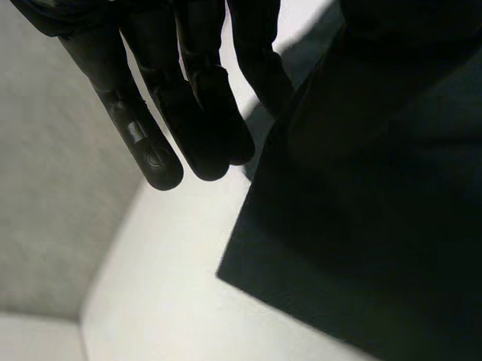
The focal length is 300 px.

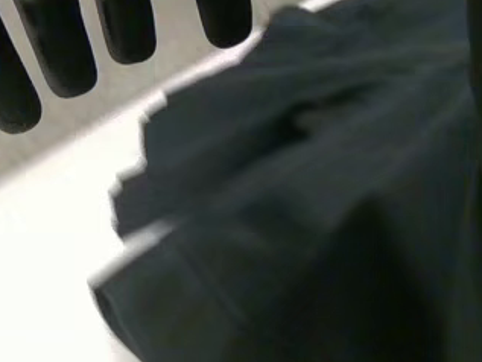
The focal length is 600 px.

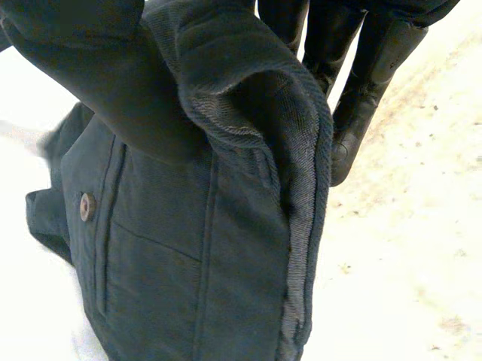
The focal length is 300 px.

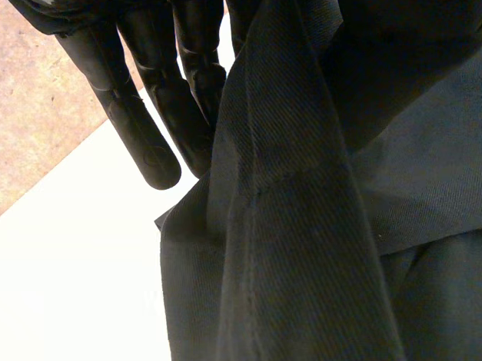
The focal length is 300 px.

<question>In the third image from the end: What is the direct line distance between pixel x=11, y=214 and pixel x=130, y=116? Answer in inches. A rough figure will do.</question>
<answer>7</answer>
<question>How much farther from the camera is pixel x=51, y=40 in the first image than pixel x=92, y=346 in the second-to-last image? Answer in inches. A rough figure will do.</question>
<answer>8</answer>
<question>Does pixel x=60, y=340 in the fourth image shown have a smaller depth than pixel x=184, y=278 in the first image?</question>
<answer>yes</answer>
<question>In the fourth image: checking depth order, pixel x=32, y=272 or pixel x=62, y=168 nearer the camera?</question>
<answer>pixel x=32, y=272</answer>
